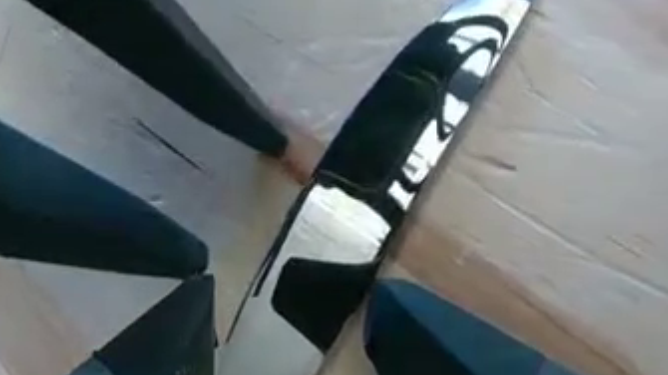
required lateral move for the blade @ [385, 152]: right
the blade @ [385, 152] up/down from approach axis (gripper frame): 2.5 cm up
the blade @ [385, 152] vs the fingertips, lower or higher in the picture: higher
